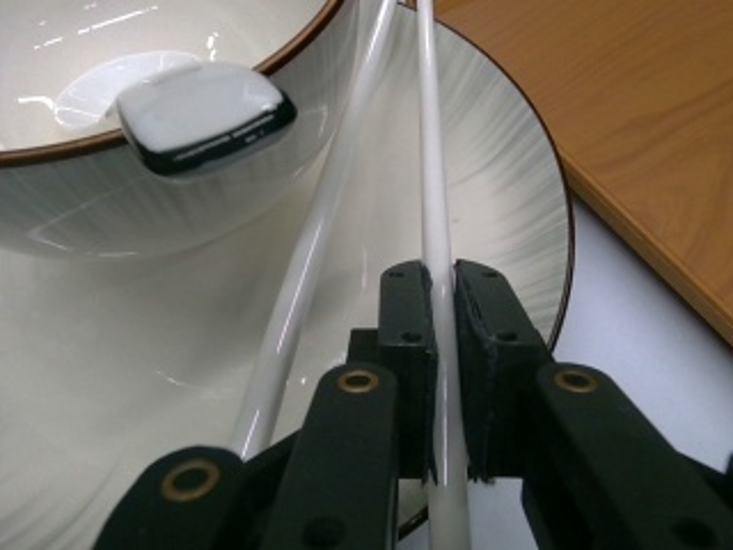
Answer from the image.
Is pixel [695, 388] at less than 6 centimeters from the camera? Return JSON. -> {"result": false}
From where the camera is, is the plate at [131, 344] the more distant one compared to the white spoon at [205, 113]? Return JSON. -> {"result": true}
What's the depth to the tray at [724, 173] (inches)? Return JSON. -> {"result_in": 6.1}
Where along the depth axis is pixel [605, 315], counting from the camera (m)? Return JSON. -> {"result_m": 0.135}
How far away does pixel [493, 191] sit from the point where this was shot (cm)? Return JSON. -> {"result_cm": 13.9}
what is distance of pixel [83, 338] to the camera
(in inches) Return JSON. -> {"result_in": 5.2}
